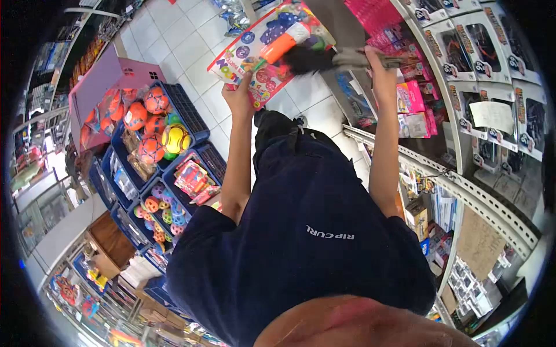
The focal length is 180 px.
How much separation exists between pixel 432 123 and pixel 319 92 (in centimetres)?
93.7

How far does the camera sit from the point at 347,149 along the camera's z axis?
134.6cm

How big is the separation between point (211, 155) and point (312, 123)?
2.661 feet

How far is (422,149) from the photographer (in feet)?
2.308

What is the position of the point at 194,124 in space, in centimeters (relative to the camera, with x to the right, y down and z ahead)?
(-65.8, -37.3, 116.3)

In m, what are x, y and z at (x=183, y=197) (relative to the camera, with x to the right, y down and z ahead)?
(-0.835, 0.192, 1.303)

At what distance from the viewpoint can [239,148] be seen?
0.400m

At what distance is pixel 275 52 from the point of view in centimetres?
33.4

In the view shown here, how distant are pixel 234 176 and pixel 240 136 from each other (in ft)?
0.305

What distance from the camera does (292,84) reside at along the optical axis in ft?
4.023

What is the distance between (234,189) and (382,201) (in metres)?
0.333

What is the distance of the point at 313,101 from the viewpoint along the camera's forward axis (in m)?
1.257

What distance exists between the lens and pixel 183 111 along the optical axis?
1.069 m

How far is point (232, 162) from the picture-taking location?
40.4cm

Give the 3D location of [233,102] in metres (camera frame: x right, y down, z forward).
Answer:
(-0.117, -0.167, 0.376)

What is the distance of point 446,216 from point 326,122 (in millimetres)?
1110

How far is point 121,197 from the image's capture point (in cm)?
126.9
